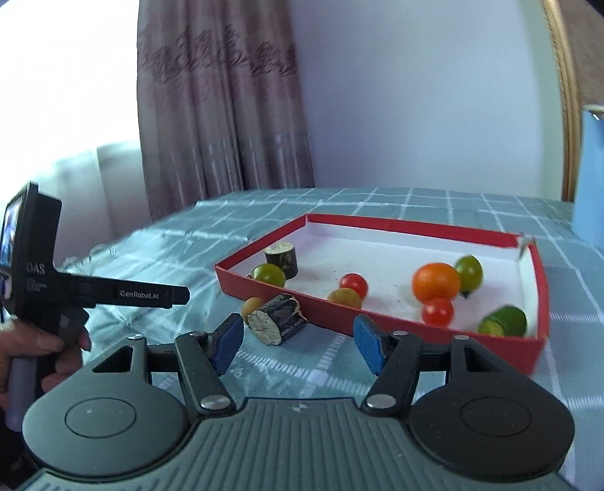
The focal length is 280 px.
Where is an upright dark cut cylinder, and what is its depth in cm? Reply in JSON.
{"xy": [281, 258], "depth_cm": 30.7}
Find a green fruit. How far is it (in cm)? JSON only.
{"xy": [269, 274], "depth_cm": 27.7}
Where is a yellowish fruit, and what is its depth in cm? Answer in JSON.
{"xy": [344, 297], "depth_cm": 22.6}
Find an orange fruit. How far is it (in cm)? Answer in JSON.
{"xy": [436, 282], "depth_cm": 21.6}
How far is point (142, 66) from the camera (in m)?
0.744
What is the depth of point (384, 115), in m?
1.087
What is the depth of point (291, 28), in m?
1.154
